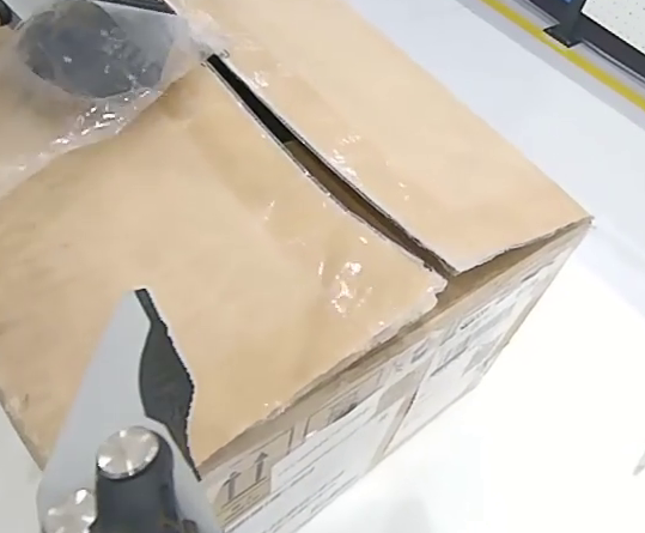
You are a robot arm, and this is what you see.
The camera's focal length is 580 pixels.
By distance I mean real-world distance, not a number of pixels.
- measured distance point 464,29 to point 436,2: 17.8 cm.
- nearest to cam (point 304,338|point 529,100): Point 304,338.
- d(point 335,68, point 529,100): 173.0 cm.
